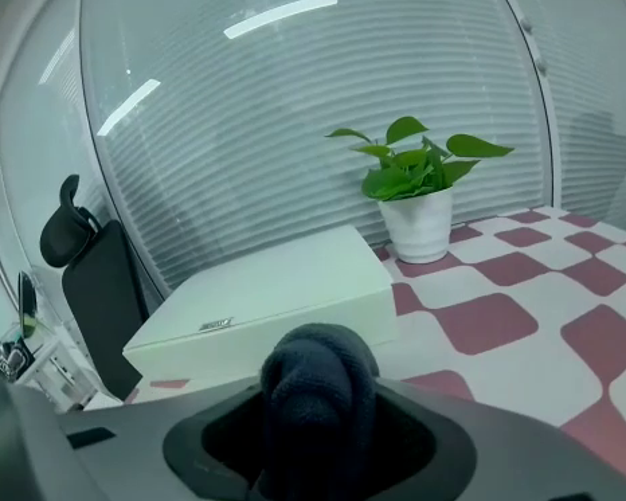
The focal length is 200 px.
[request] From the potted plant at (422, 187), how far is the dark grey cloth at (319, 383) (centimeters)? Just the number.
[reply] 23.3
[request] Which of the pale green box at (266, 288) and the dark grey cloth at (319, 383) is the camera farther from?
[reply] pale green box
[request] How far is it from the surface at (249, 267) over to the pale green box at (266, 288) (centimeters)? Just the number.
[reply] 10.5
[request] Along the viewing direction, how far away is the potted plant at (422, 187) (centimeters)? Just the number.
[reply] 21.8
[request] What is the distance between the camera and the surface at (249, 147) (centimeters)? Just the number.
[reply] 39.5
[request] Can you tell how far the surface at (321, 289) is from the camera (centimeters)? Just the number.
[reply] 17.4
